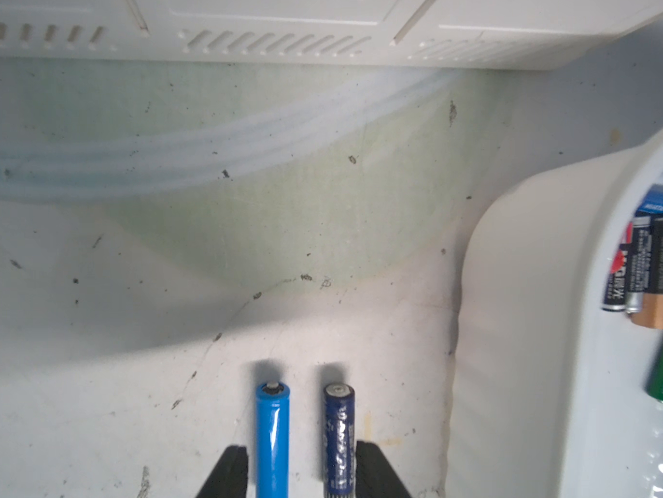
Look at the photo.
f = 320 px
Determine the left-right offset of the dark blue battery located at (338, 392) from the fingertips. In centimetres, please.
Right 1.5 cm
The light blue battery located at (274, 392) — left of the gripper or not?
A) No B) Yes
B
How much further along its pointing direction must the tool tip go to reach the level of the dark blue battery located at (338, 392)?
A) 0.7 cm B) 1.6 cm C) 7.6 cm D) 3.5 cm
D
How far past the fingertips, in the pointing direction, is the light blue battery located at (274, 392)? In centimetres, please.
3.1 cm
